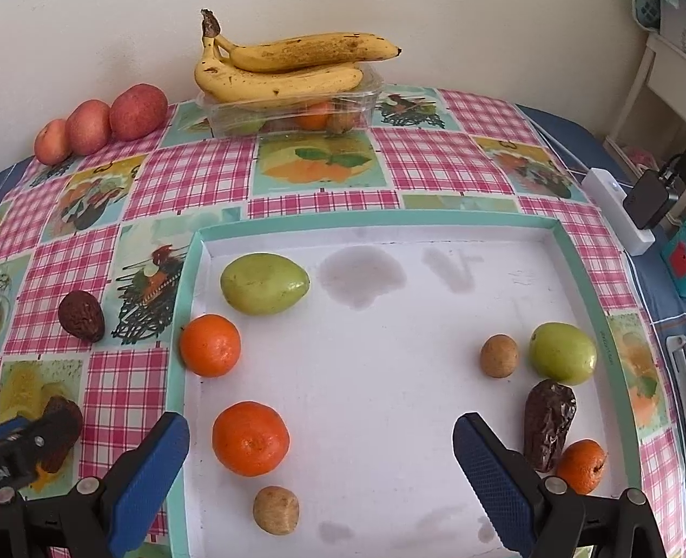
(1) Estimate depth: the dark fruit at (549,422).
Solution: Somewhere near 5.8 inches.
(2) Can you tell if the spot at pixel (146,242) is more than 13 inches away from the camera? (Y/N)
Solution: N
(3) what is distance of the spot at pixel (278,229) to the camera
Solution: About 8.8 inches.
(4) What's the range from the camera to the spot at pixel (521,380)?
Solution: Roughly 7.4 inches from the viewpoint.
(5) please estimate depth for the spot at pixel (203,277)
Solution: Close to 8.4 inches.
